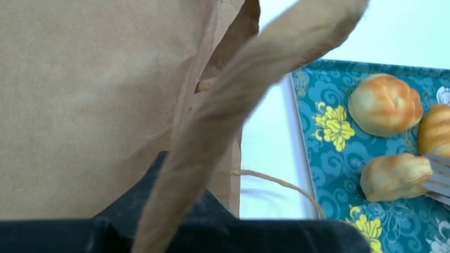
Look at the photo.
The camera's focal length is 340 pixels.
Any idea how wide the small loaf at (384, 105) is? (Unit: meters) Roughly 0.073m
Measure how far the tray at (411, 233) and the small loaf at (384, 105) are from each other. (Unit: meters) Roughly 0.141m
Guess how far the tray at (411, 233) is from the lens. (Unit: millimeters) Roughly 356mm
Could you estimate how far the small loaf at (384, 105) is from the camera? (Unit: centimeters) Roughly 37.0cm
